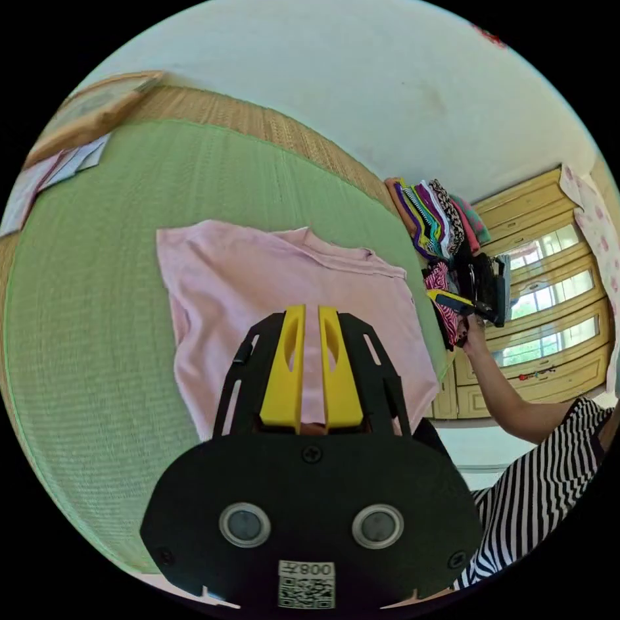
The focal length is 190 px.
I'd like the distance from the camera to pixel <376, 399>. Report lengths in inches.
Answer: Around 2.6 inches.
whats closer to the camera pixel <196, 359> or pixel <396, 279>
Answer: Pixel <196, 359> is the nearer one.
Camera-wise, pixel <193, 369> or pixel <273, 262>, which is closer?
Answer: The closer one is pixel <193, 369>.
What's the depth to pixel <155, 279> in inches?
Answer: It's about 7.2 inches away.
If you measured straight from pixel <155, 279> to pixel <193, 369> with a ruler, what would you get in inches?
Answer: Approximately 4.8 inches.
What is the depth value of pixel <308, 179> in inches?
Answer: Roughly 17.2 inches from the viewpoint.
Give the 3D distance separating pixel <196, 359> and pixel <376, 399>. Report lengths in inches.
Answer: About 7.9 inches.
In the actual world, pixel <273, 262> is how far from pixel <396, 279> in inches?
Answer: About 16.8 inches.
